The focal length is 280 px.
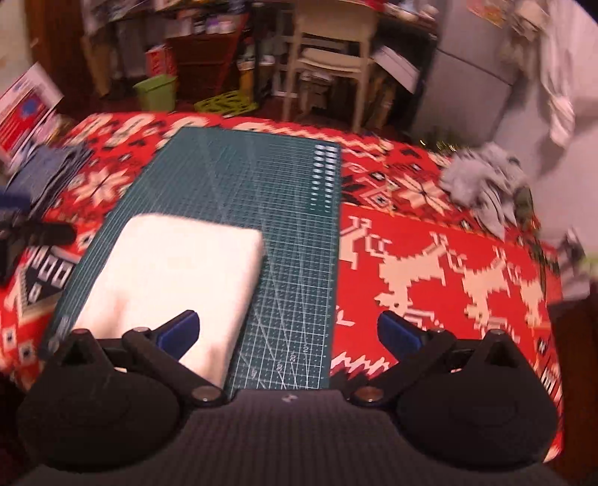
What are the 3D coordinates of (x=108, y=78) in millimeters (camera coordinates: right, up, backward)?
(-1666, 1548, -1821)

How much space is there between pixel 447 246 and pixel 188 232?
0.32 m

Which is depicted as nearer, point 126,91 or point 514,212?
point 514,212

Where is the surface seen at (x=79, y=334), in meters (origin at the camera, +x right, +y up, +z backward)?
(-0.071, -0.031, -0.071)

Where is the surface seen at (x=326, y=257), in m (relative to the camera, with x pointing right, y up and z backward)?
(0.042, -0.013, -0.304)

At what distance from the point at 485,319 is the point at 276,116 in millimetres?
1586

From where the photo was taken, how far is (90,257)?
0.28 meters

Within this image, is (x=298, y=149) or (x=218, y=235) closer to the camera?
(x=218, y=235)

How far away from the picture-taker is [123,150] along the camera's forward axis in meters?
0.42

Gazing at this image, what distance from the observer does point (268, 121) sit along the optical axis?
0.50 m

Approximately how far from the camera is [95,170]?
38.1 cm

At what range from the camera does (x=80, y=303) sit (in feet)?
0.78

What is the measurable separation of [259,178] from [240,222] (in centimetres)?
8.7

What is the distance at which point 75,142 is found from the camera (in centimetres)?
44.1

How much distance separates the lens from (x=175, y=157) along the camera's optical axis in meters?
0.41

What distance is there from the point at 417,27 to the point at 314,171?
1359 mm

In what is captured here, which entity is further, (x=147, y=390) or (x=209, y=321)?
(x=209, y=321)

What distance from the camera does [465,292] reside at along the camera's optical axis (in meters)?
0.28

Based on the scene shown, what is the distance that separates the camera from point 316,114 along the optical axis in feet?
5.18

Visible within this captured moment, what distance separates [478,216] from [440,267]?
0.14 metres

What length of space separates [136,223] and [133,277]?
63mm

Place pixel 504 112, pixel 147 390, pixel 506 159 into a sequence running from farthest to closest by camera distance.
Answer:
pixel 504 112 > pixel 506 159 > pixel 147 390

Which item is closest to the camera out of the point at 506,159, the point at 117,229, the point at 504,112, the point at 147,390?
the point at 147,390
